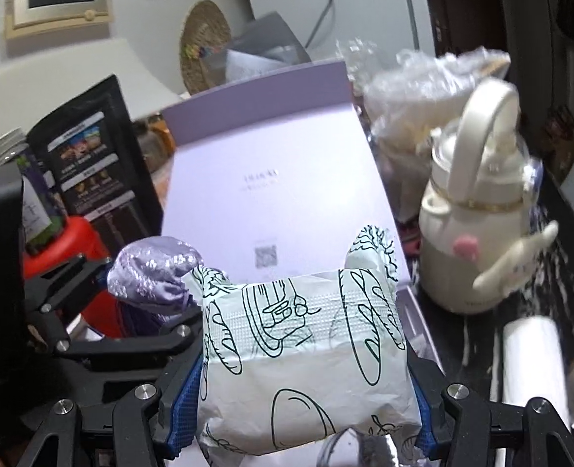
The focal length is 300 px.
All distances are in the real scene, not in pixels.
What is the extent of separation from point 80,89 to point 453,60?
1.849 feet

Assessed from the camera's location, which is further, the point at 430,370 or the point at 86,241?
the point at 86,241

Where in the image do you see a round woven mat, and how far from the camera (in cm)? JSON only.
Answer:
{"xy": [205, 45], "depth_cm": 50.1}

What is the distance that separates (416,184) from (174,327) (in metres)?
0.300

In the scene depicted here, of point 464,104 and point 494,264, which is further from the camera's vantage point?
point 464,104

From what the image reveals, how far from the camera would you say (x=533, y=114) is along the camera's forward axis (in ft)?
7.016

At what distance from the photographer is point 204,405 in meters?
0.071

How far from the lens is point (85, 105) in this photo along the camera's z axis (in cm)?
27.1

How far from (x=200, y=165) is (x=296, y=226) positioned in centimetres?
14.4

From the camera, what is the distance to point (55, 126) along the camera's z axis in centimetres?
26.5

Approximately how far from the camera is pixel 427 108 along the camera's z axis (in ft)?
0.853

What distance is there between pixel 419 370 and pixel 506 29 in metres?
3.845

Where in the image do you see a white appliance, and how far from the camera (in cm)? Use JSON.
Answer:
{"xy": [371, 6], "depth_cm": 63.1}

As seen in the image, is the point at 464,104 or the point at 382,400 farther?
the point at 464,104

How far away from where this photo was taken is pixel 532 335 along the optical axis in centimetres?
17.0

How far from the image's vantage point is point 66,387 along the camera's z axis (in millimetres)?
85

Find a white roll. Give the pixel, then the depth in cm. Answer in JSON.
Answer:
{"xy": [529, 356], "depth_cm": 16.0}

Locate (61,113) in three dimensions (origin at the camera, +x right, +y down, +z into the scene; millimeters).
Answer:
(-266, -144, 264)

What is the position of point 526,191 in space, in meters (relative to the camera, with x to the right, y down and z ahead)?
(0.159, -0.030, 0.155)

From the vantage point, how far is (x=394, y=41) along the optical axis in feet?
2.222
